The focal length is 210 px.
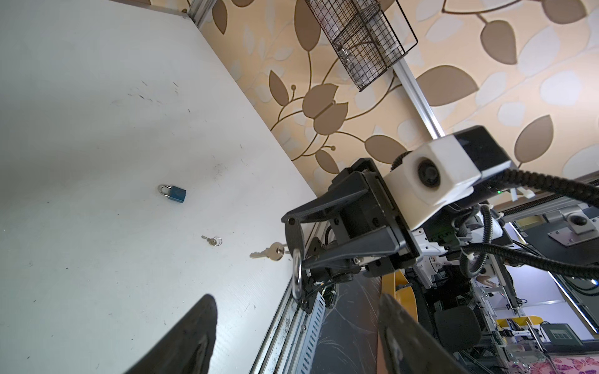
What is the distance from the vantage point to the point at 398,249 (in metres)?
0.17

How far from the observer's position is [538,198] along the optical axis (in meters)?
0.58

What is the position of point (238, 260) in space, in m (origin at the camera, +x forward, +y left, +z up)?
(0.424, 0.123, -0.139)

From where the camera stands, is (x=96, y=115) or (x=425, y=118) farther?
(x=425, y=118)

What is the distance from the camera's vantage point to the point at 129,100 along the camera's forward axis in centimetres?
39.4

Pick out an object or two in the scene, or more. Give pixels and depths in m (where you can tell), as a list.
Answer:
- key (270,252)
- blue padlock (175,193): 0.376 m

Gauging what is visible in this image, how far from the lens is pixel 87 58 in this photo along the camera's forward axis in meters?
0.37

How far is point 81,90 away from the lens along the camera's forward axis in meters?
0.34

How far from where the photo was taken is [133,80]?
0.42m

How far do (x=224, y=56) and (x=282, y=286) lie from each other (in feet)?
2.37

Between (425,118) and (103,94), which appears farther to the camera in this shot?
(425,118)

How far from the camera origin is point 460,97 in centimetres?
55.2

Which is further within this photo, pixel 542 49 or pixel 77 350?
pixel 542 49

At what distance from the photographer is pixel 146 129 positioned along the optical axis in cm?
39.6

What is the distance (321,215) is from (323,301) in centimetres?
42.6

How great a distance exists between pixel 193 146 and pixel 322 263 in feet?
1.35

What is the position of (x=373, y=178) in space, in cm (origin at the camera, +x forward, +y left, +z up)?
(19.6, -7.0, 0.7)

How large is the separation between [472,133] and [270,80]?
690mm
